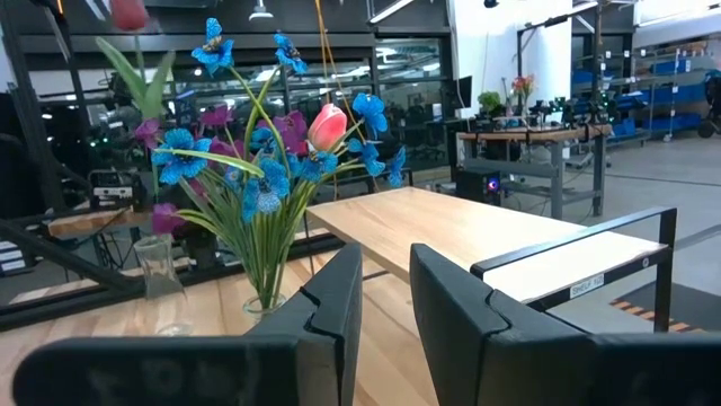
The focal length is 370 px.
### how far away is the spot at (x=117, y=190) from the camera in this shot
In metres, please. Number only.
0.53

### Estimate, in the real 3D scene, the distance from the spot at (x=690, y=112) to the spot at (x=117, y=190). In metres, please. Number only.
6.96

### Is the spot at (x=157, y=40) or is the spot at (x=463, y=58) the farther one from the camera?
spot at (x=463, y=58)

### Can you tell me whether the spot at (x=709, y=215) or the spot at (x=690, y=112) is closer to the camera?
spot at (x=709, y=215)

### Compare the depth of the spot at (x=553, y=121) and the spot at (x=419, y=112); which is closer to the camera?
spot at (x=553, y=121)

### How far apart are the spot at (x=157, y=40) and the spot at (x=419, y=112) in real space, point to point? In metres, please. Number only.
3.08

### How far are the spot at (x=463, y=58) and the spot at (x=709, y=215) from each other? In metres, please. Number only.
3.03

